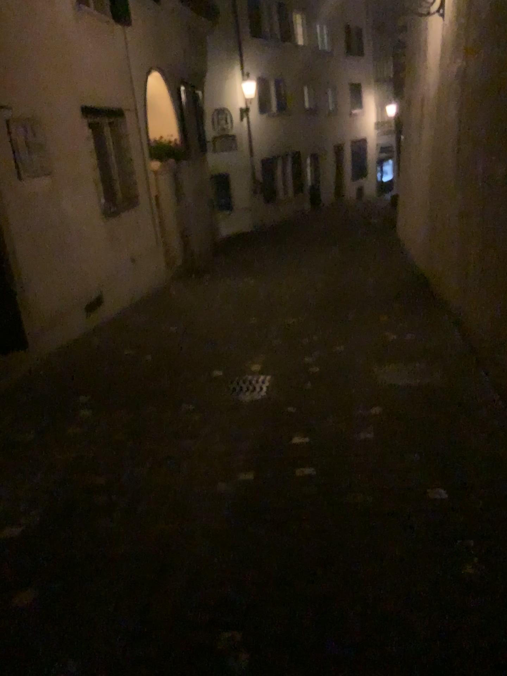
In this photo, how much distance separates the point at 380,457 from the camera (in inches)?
124

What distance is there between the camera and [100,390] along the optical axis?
15.2 ft

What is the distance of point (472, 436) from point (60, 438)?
259 centimetres

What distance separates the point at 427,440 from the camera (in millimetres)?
3279

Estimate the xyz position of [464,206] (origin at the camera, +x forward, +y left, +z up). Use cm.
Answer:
(478, -180, 105)

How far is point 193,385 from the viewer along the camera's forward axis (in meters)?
4.66

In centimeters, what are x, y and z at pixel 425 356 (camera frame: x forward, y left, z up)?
(489, -150, -22)

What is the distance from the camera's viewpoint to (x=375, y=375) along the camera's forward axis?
15.0ft

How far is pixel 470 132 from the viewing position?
455 cm

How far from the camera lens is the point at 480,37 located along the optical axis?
14.0ft

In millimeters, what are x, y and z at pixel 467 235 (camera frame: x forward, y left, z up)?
(4758, -1809, 804)

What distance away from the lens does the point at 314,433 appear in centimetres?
358

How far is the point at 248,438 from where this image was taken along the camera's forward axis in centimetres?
360

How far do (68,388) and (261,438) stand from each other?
200cm
